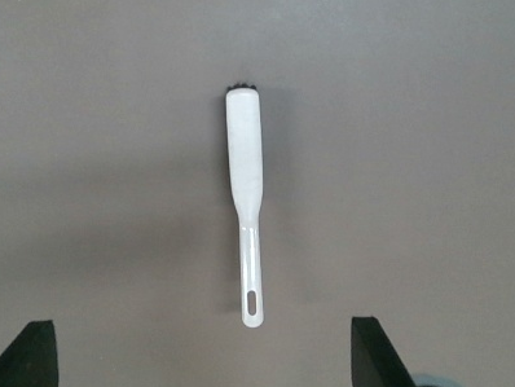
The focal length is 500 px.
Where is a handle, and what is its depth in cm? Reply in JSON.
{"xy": [250, 233], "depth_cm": 61.2}
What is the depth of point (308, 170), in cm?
63.5
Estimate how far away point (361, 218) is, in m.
0.64
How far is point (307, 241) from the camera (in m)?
0.65
